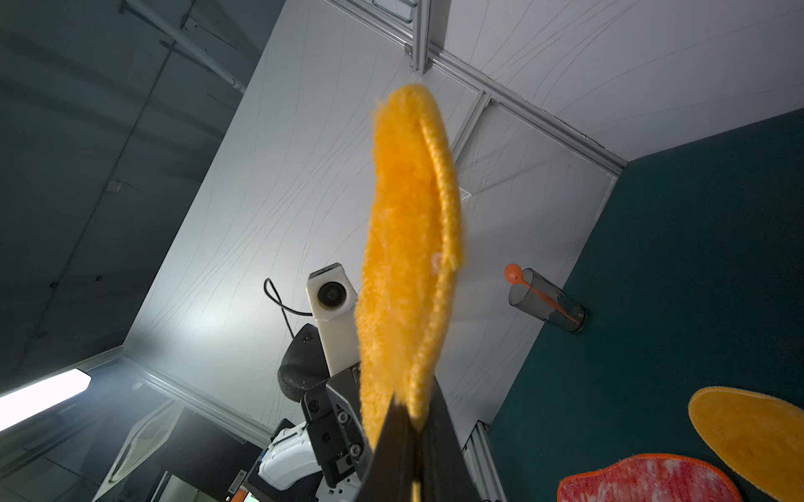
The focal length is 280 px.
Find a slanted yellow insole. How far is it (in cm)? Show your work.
Location: (417, 302)
Endpoints: (396, 399), (428, 91)
Apparent size = sqrt((428 - 396)^2 + (399 - 91)^2) = 310 px
Physical size ≈ 9.0 cm
Depth = focal length * physical size / apparent size = 280 * 9.0 / 310 = 8.1 cm
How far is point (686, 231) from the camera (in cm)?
45.1
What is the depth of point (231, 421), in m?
0.75
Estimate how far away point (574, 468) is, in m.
0.43
